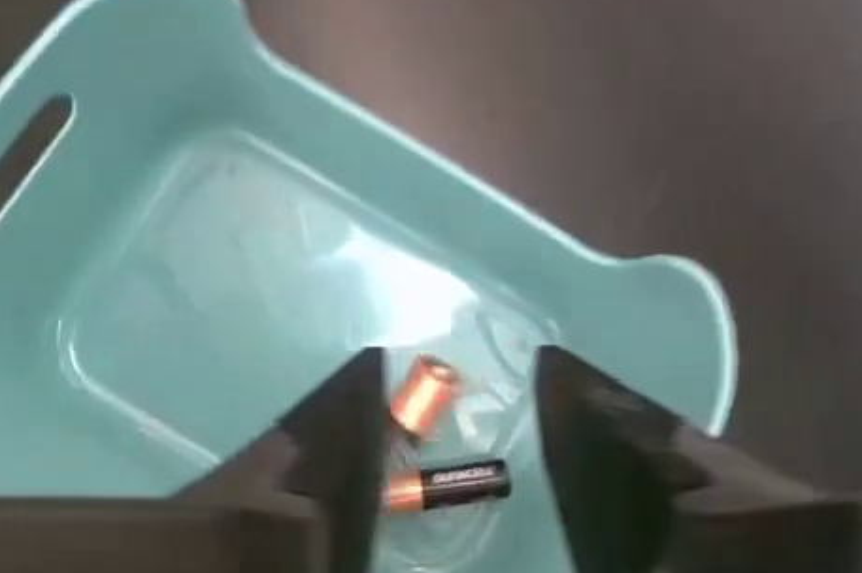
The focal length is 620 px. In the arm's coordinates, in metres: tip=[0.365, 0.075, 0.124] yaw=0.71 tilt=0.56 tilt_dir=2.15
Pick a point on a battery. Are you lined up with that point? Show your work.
Battery: pixel (425, 396)
Where the gripper would land: (400, 384)
Offset right in the picture ~ 0.010 m
Offset up in the picture ~ -0.004 m
Picture right, in the arm's axes = (cos(yaw), sin(yaw)) = (cos(0.71), sin(0.71)) = (0.758, 0.652)
Picture up, in the arm's axes = (-sin(yaw), cos(yaw)) = (-0.652, 0.758)
Move = offset right * picture right + offset up * picture up = 0.010 * (0.758, 0.652) + (-0.004) * (-0.652, 0.758) = (0.010, 0.003) m
New position = tip + move = (0.365, 0.075) + (0.010, 0.003) = (0.375, 0.078) m
Distance to move = sqrt(0.010**2 + 0.003**2) = 0.010 m
Lined up (within 0.02 m)? 0.010 < 0.02, so yes
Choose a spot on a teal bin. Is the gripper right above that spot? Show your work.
Teal bin: pixel (232, 236)
Where the gripper would land: (400, 384)
Offset right in the picture ~ -0.062 m
Offset up in the picture ~ 0.055 m
Picture right, in the arm's axes = (cos(yaw), sin(yaw)) = (cos(0.71), sin(0.71)) = (0.758, 0.652)
Picture up, in the arm's axes = (-sin(yaw), cos(yaw)) = (-0.652, 0.758)
Move = offset right * picture right + offset up * picture up = -0.062 * (0.758, 0.652) + 0.055 * (-0.652, 0.758) = (-0.083, 0.001) m
New position = tip + move = (0.365, 0.075) + (-0.083, 0.001) = (0.282, 0.076) m
Distance to move = sqrt((-0.083)**2 + 0.001**2) = 0.083 m
Lined up (within 0.02 m)? 0.083 >= 0.02, so no
